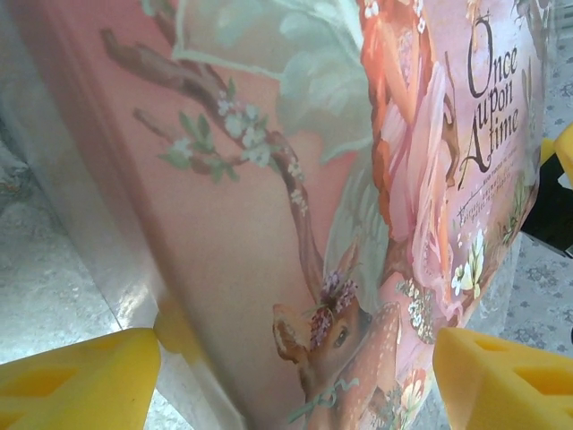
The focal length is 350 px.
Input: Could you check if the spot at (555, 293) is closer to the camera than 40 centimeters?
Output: no
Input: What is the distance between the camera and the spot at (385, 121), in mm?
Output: 81
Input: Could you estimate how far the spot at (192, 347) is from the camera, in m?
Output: 0.063
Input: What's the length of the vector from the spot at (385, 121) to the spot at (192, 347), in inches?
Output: 2.5
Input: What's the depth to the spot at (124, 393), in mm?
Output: 76
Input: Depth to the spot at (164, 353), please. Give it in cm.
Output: 9.1
